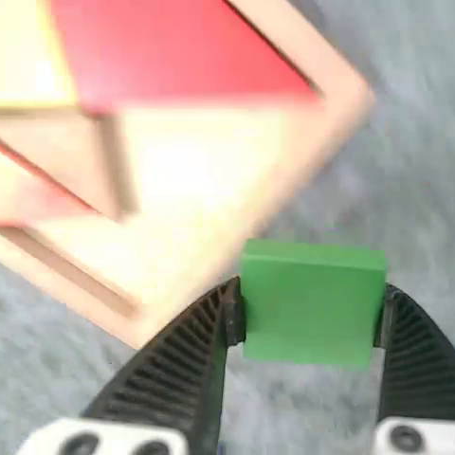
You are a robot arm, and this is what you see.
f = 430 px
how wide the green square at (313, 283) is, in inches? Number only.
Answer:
1.5
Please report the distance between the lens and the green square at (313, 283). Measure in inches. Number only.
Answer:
4.6
